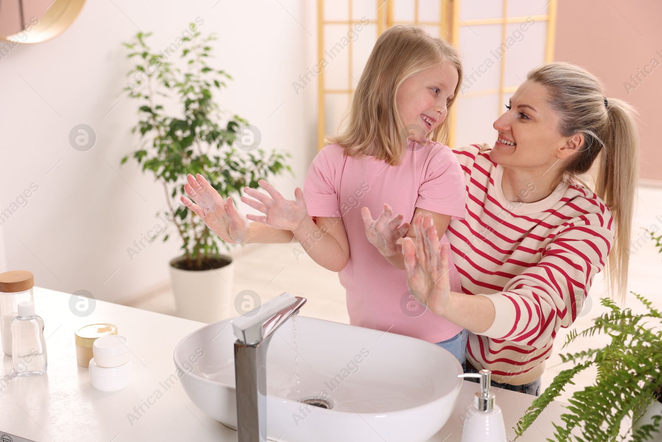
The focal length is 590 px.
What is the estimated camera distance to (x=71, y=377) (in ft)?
3.66

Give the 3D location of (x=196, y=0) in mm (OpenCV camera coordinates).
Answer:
(-740, -1214, 3244)

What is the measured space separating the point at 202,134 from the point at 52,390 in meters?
1.92

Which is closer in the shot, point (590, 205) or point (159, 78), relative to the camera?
point (590, 205)

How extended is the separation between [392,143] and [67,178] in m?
1.89

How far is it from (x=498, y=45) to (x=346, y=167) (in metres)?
3.15

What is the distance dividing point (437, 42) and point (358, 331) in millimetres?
635

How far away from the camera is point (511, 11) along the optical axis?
4.12 meters

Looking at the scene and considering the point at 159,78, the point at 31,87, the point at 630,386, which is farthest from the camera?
the point at 159,78

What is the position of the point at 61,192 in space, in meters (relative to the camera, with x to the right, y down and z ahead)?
(-1.19, -0.12, 2.60)

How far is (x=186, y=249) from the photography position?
2893 mm

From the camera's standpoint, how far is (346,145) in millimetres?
1297

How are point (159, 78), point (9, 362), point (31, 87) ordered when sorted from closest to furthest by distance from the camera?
point (9, 362), point (31, 87), point (159, 78)

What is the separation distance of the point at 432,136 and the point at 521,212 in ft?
0.93

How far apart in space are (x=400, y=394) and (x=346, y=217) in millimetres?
412

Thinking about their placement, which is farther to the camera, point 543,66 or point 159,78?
point 159,78

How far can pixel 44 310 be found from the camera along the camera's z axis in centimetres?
138

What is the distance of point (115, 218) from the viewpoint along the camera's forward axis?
290cm

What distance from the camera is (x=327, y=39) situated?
431 centimetres

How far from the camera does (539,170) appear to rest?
4.24 ft

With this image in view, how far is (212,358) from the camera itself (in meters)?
1.08

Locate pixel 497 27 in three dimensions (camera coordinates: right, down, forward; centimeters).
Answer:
(113, -131, 401)

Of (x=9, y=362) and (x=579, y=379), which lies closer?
(x=9, y=362)
